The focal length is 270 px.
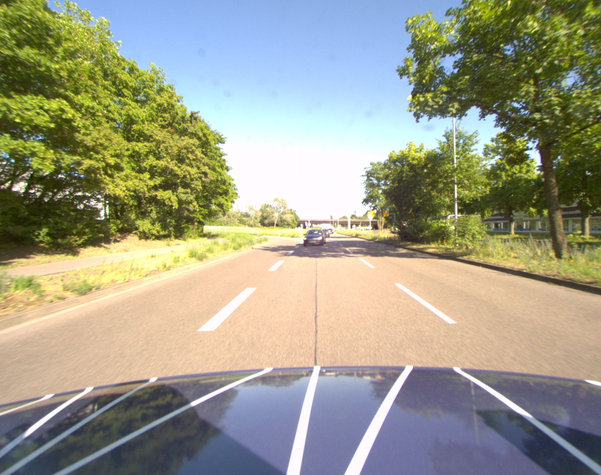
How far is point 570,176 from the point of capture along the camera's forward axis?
23828 millimetres

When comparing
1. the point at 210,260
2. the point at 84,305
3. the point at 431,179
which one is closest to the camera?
the point at 84,305

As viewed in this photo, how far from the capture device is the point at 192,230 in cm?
2545

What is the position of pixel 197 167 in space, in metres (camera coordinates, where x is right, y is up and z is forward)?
(-7.36, 5.05, 20.16)

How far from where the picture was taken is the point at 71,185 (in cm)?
1253

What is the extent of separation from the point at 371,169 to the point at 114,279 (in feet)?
105

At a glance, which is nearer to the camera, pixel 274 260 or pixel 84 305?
pixel 84 305

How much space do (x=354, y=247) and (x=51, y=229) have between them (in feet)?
54.6

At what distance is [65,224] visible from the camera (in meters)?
12.1

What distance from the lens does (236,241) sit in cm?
2077

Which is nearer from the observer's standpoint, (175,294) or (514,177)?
(175,294)

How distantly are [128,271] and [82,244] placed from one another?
5216mm

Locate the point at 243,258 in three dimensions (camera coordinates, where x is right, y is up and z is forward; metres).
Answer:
(-3.13, -1.17, 15.58)

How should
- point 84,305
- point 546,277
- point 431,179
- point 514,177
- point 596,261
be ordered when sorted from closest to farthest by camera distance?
point 84,305
point 546,277
point 596,261
point 431,179
point 514,177

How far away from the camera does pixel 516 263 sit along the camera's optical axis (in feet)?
29.0

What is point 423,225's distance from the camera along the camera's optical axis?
19564 mm

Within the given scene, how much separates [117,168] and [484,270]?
695 inches

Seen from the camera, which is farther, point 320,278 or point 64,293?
point 320,278

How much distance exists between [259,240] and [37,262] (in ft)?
57.3

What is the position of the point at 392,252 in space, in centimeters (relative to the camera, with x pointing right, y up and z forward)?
(570, -89, 1641)

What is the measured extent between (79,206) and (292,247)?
542 inches

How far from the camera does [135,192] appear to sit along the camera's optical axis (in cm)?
1674

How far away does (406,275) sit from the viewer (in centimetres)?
879
